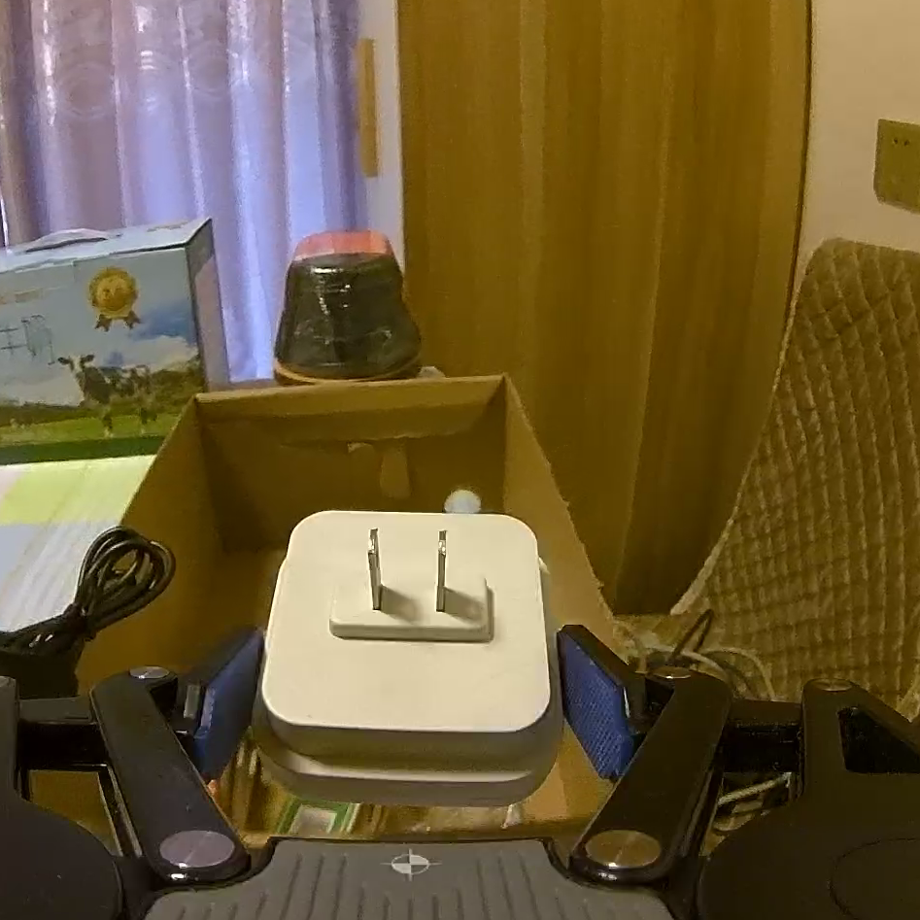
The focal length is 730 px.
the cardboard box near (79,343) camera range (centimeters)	60.5
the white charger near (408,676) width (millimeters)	51
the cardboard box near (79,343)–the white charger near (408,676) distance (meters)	0.587
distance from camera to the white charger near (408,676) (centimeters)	11.9
